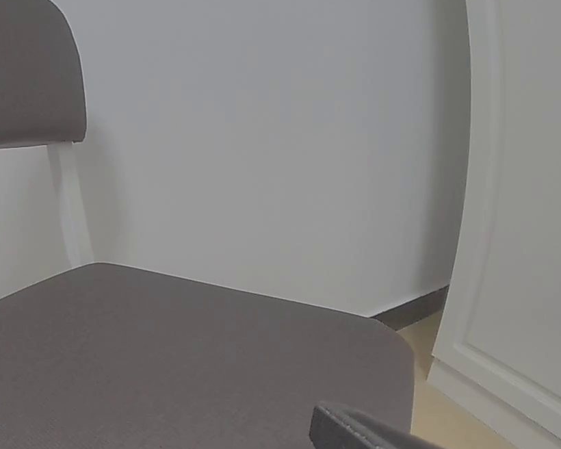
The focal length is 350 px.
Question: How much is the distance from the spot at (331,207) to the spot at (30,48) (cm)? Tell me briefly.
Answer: The spot at (30,48) lies at a distance from the spot at (331,207) of about 66.4 centimeters.

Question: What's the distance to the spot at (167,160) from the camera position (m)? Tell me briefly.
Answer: The depth of the spot at (167,160) is 0.578 meters.

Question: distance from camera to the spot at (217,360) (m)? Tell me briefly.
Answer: The spot at (217,360) appears at a camera distance of 0.237 meters.

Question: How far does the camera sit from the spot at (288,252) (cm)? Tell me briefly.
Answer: Seen from the camera, the spot at (288,252) lies at a depth of 77.8 centimeters.

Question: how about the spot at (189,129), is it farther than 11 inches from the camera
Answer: yep

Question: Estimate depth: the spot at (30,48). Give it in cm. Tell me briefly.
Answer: From where the picture was taken, the spot at (30,48) is about 29.2 centimeters away.

